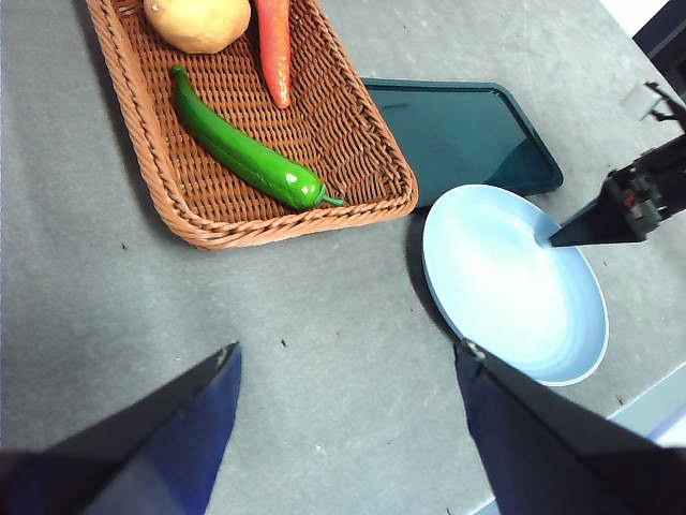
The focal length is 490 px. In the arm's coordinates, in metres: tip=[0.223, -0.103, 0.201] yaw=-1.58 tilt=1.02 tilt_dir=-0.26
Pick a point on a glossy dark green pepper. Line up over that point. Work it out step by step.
Glossy dark green pepper: pixel (241, 150)
Spot straight below the gripper: (224, 484)
Gap right in the picture ≈ -0.028 m (as if seen from straight overhead; perspective puts the point's pixel right of the landing spot)
Gap up in the picture ≈ 0.210 m
Picture right, in the arm's axes = (cos(yaw), sin(yaw)) = (cos(-1.58), sin(-1.58)) = (-0.009, -1.000)
Picture up, in the arm's axes = (-sin(yaw), cos(yaw)) = (1.000, -0.009)
Move = gap right × picture right + gap up × picture up = -0.028 × (-0.009, -1.000) + 0.210 × (1.000, -0.009) = (0.210, 0.026) m
Target = tip + move = (0.223, -0.103) + (0.210, 0.026) = (0.433, -0.077) m
Length of the move = √(0.210² + 0.026²) = 0.212 m
Lined up already (within 0.02 m)? 0.212 ≥ 0.02, so no
